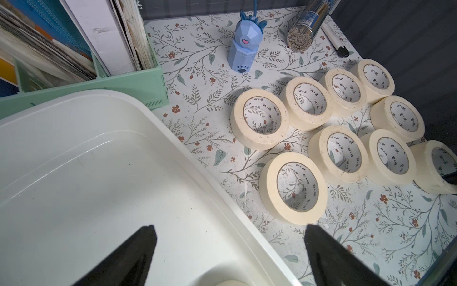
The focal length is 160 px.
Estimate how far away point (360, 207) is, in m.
0.326
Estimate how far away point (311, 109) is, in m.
0.394
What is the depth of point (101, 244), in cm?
22.5
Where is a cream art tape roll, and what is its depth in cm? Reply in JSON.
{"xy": [292, 187], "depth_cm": 31.6}
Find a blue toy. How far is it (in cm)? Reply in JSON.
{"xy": [248, 37], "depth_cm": 31.7}
